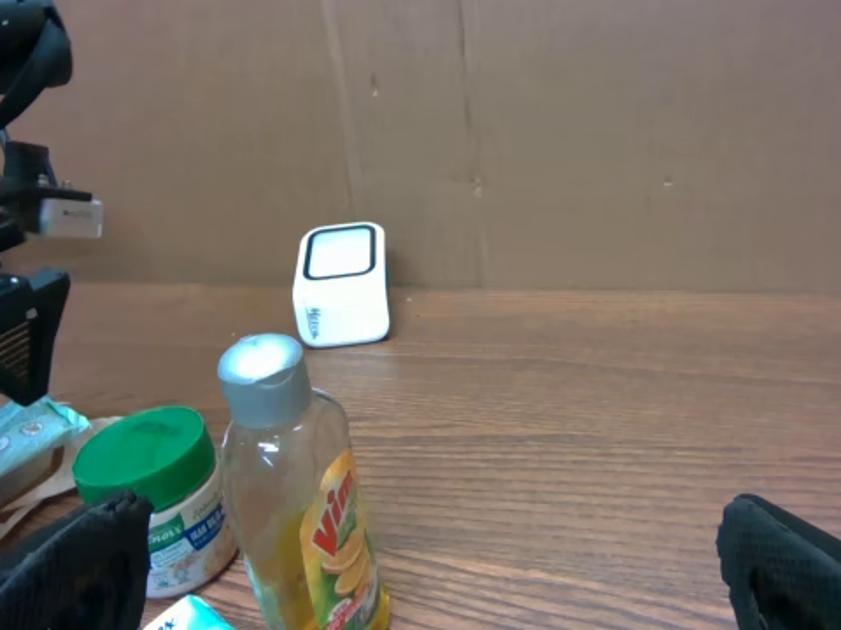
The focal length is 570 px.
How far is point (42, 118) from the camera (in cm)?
74.8
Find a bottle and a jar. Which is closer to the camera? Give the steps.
Bottle: pixel (288, 466), depth ≈ 21.2 cm
Jar: pixel (148, 455), depth ≈ 29.0 cm
Compare the depths: 21.2 < 29.0
Closer: bottle
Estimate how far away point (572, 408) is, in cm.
42.8
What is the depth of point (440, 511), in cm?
34.7
